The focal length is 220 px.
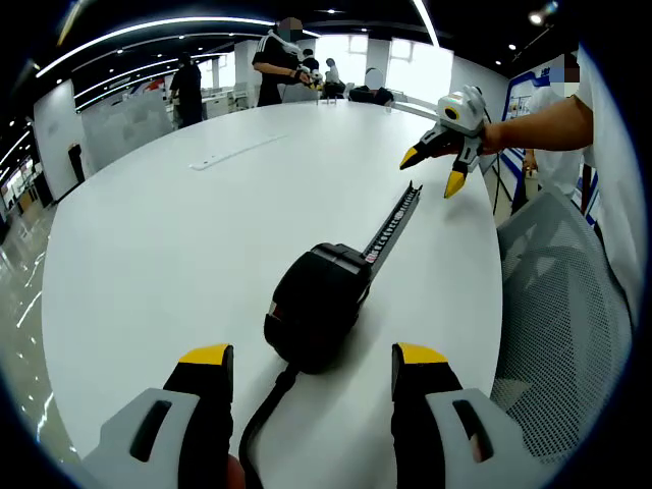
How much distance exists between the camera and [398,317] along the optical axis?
0.19m

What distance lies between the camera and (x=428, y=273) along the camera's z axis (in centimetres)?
23.0

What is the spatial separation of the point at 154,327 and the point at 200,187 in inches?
10.55

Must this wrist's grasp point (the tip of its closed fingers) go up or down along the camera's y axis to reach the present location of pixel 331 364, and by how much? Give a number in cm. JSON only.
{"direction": "down", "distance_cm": 3.4}

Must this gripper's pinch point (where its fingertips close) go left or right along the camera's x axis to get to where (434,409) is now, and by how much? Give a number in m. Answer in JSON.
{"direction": "right", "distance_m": 0.037}

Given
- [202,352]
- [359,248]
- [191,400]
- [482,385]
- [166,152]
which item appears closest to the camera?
[191,400]

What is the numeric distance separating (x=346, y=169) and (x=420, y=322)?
1.074 ft

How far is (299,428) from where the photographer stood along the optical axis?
0.11 metres

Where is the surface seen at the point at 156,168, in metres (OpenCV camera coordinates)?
(-0.435, -0.208, 0.411)

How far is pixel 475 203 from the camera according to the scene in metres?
0.38

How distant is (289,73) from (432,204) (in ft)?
4.17

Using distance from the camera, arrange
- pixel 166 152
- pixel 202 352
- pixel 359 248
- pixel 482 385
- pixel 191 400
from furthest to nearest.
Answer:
pixel 166 152 > pixel 359 248 > pixel 482 385 > pixel 202 352 > pixel 191 400

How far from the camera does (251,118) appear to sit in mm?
772

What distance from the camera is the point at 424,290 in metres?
0.21

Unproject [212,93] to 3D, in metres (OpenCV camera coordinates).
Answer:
(-2.575, -3.620, 3.573)

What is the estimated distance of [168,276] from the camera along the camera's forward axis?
0.20 metres

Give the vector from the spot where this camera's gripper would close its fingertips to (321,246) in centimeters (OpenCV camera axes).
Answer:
(-0.4, -6.0, 1.5)

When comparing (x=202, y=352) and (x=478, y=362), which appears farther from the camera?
(x=478, y=362)

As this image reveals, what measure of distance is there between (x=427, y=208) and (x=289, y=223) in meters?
0.23

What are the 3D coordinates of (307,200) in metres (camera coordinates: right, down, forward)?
(-0.023, -0.072, 0.319)

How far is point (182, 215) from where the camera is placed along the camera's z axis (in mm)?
277

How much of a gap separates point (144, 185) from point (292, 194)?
364mm

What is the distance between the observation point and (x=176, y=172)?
0.39 metres

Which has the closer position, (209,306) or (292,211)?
(209,306)

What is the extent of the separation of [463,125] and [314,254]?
337mm

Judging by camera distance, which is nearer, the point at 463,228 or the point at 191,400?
the point at 191,400

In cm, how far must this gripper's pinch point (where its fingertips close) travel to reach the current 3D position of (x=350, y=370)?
5.6
